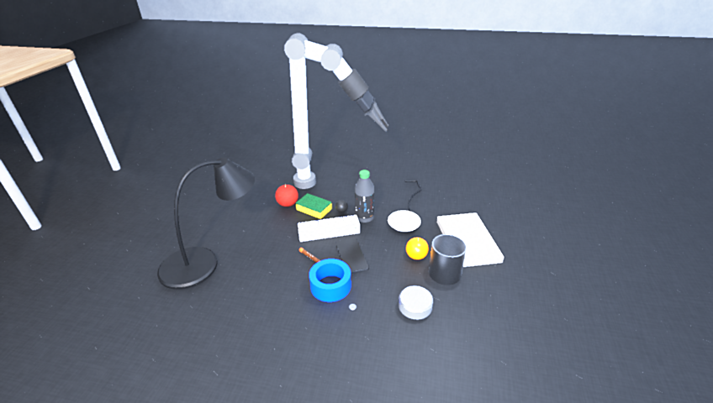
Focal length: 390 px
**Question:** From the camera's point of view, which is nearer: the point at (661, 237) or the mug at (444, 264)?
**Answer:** mug at (444, 264)

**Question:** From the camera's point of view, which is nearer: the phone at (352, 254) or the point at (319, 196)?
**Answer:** phone at (352, 254)

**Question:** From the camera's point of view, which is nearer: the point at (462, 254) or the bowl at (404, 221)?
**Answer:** point at (462, 254)

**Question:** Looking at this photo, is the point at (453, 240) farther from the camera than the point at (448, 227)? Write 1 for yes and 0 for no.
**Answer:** 0

